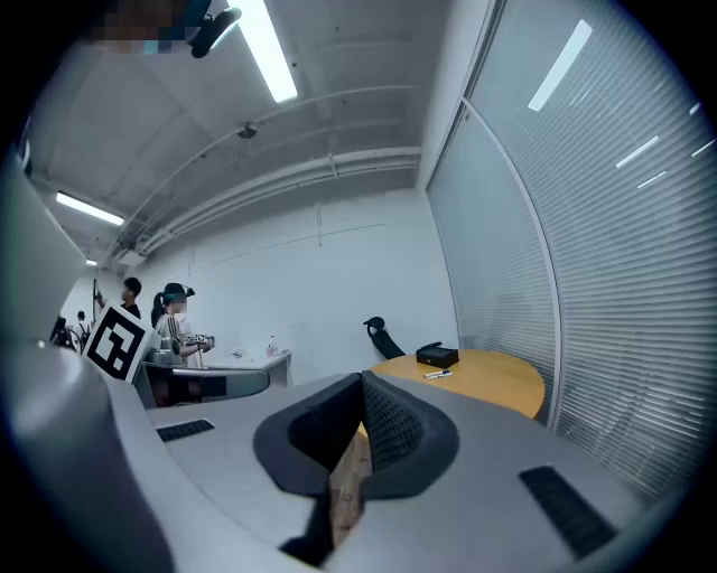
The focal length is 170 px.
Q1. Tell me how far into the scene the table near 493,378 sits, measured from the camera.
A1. The depth of the table near 493,378 is 0.67 meters.

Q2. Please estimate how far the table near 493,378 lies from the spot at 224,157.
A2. The direct distance between the table near 493,378 and the spot at 224,157 works out to 3.57 meters.

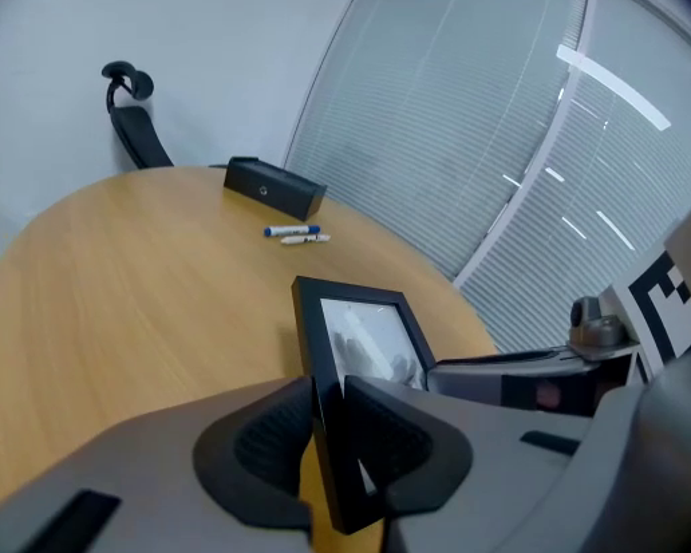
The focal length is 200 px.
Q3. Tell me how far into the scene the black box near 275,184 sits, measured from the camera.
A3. The depth of the black box near 275,184 is 0.46 meters.

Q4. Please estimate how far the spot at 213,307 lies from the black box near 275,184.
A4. The direct distance between the spot at 213,307 and the black box near 275,184 works out to 0.37 meters.

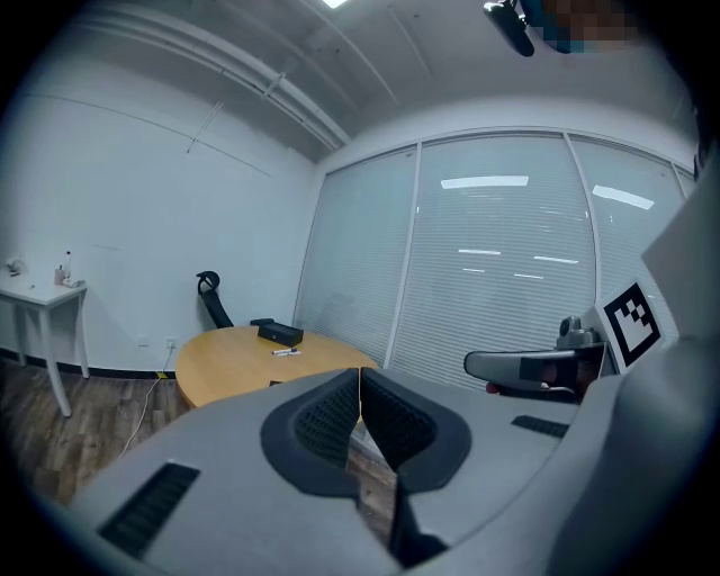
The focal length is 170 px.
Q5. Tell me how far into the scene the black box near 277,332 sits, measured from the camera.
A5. The depth of the black box near 277,332 is 1.00 meters.

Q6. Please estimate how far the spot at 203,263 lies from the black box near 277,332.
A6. The direct distance between the spot at 203,263 and the black box near 277,332 works out to 1.10 meters.

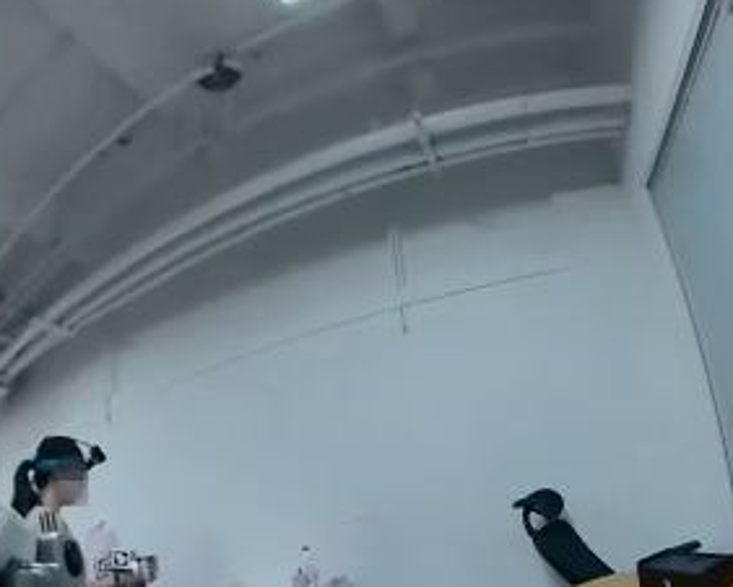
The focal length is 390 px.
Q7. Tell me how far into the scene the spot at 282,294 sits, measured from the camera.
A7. The depth of the spot at 282,294 is 2.84 meters.

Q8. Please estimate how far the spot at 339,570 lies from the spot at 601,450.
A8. The direct distance between the spot at 339,570 and the spot at 601,450 works out to 1.62 meters.

